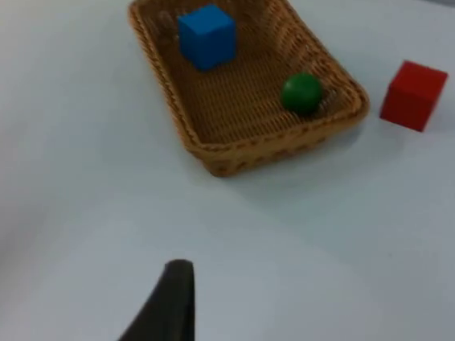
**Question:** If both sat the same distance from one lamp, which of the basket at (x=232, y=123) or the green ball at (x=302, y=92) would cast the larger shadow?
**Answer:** the basket

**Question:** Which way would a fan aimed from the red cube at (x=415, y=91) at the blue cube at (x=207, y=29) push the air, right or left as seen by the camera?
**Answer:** left

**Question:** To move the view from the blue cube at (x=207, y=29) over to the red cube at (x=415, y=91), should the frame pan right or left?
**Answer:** right

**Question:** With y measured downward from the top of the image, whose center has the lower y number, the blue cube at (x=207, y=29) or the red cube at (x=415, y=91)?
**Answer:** the blue cube

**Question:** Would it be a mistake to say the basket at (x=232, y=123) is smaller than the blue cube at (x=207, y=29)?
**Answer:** yes

